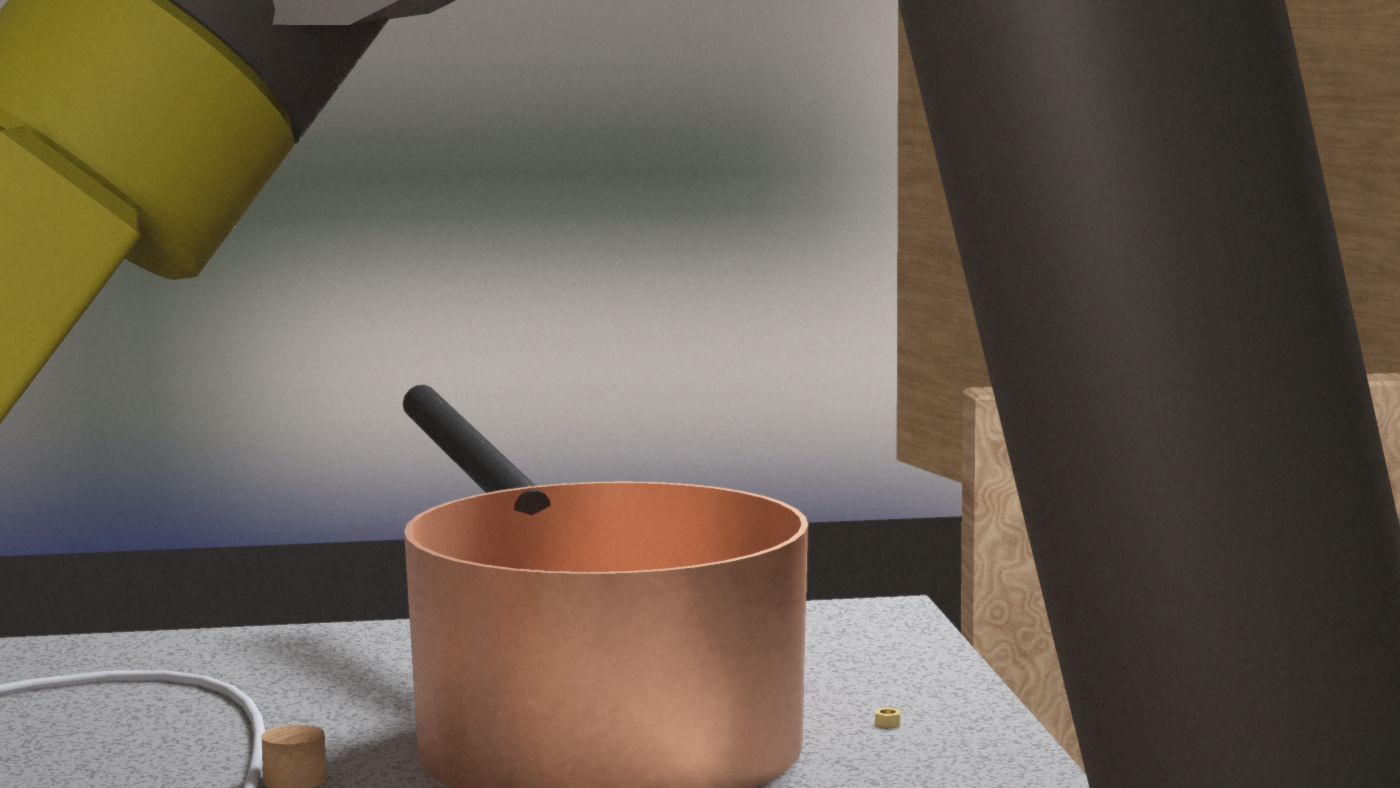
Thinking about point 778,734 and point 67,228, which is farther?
point 778,734

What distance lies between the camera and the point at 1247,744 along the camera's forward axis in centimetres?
47.6

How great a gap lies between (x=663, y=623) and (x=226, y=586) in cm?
403.0

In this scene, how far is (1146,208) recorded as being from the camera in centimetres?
45.9

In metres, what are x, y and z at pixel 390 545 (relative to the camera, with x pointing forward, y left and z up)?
(5.379, 0.675, -0.331)

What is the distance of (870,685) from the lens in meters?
1.34

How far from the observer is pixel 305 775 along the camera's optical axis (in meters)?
1.19

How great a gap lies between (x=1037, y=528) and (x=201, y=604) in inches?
179.12

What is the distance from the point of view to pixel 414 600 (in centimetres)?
119.7

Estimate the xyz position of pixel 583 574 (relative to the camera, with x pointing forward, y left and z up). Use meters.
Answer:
(1.128, 0.053, -0.083)

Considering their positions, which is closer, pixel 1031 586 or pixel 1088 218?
pixel 1088 218

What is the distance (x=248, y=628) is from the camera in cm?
147.2

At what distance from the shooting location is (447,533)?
50.18 inches

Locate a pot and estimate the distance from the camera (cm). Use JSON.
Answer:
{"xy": [601, 639], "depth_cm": 113.4}

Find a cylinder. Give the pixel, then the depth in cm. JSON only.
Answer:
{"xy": [293, 756], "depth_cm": 118.2}

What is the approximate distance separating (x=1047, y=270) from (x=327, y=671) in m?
0.97

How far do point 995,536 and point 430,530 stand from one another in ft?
4.40

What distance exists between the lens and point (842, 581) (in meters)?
5.03

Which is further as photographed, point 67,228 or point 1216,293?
point 67,228
